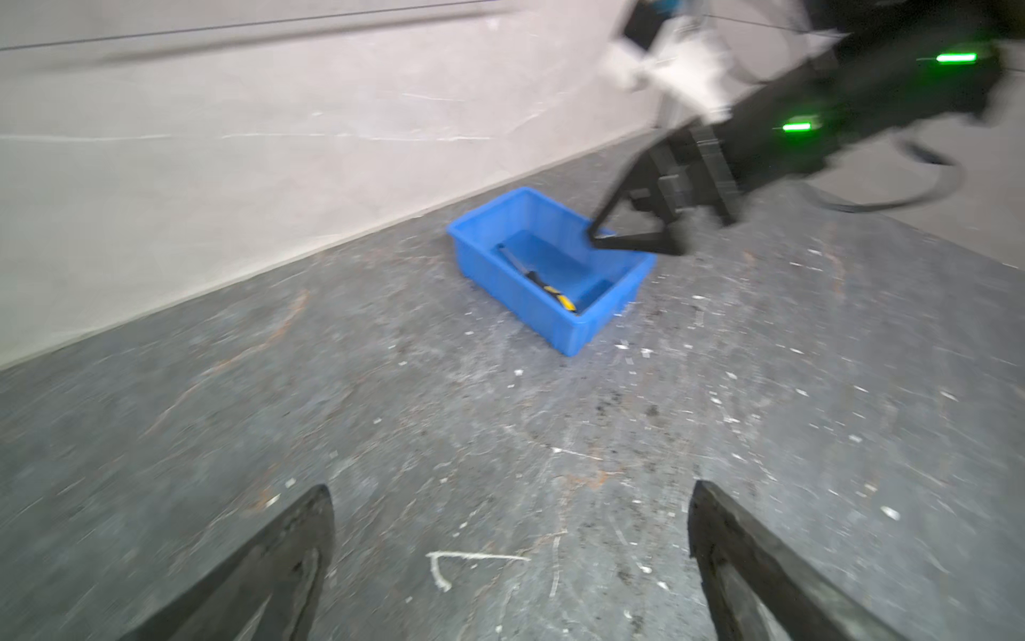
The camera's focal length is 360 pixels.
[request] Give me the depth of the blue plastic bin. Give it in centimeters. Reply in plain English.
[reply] The estimated depth of the blue plastic bin from the camera is 49.3 cm.
